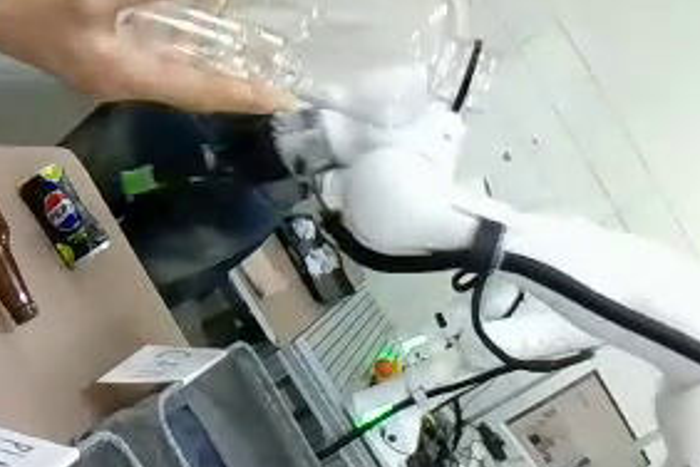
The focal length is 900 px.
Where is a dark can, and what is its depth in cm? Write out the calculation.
Location: (63, 209)
Opposite edges: (35, 175), (89, 255)
Apparent span = √((89 - 35)² + (255 - 175)²) = 97 px
True span ≈ 11.0 cm
Distance = focal length · true span / apparent span = 900 · 11.0 / 97 = 102.1 cm
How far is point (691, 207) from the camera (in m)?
3.138
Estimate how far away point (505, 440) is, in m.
2.890
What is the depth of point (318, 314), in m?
2.339
